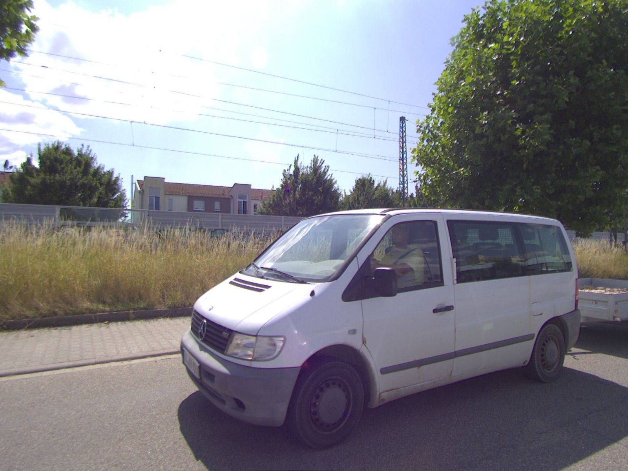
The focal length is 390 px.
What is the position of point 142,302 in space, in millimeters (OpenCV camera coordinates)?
(-3351, 1263, 7355)

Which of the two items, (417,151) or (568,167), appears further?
(417,151)

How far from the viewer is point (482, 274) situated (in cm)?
408

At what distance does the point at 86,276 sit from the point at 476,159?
10.4 metres

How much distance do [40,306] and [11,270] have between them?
3.33ft

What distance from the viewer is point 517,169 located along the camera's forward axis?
1147cm

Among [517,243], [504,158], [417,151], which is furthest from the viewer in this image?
[417,151]

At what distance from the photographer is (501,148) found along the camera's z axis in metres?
11.2

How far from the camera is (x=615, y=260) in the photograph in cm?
1820

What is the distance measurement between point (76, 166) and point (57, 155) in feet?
4.59

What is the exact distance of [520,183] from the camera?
36.1 feet

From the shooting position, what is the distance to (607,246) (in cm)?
2161

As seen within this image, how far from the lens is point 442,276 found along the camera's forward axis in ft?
10.8

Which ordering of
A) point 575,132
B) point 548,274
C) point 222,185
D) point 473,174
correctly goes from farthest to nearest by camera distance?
point 222,185 > point 473,174 > point 575,132 > point 548,274

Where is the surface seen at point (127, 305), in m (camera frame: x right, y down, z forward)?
(-3.56, 1.29, 7.18)

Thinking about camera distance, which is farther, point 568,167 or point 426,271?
point 568,167

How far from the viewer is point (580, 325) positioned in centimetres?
494

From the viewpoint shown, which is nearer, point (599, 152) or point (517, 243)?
point (517, 243)

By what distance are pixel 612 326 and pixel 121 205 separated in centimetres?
2904

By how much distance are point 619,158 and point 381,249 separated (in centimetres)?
1144

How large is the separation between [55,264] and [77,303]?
1.22m

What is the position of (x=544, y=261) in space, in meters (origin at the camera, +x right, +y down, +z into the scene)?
(2.95, 0.33, 5.11)

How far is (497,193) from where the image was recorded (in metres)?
10.8
